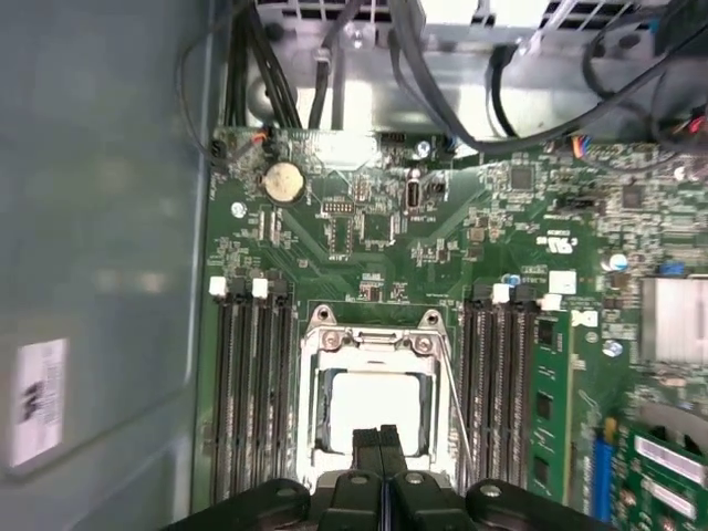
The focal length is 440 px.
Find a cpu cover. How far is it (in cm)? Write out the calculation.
Location: (372, 345)
Opposite edges: (299, 397), (458, 397)
Apparent size = 458 - 299 = 159 px
Real size ≈ 8.0 cm
Depth = focal length × real size / apparent size = 440 × 8.0 / 159 = 22.1 cm
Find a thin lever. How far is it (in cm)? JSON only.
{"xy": [457, 401], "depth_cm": 21.9}
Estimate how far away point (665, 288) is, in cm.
21.7
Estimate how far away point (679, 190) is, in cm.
22.6
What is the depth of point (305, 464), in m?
0.219
